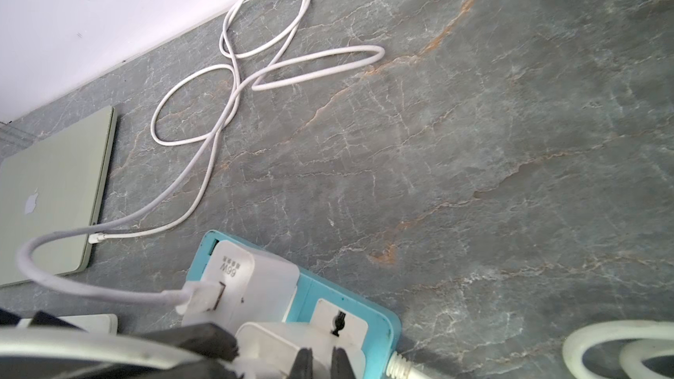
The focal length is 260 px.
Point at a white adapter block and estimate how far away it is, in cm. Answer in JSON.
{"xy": [257, 277], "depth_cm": 13.8}
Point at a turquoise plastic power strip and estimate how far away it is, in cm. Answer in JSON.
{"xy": [312, 288], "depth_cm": 15.9}
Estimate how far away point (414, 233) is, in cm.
17.8
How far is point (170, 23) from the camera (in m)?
0.379
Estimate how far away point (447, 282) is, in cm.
16.3
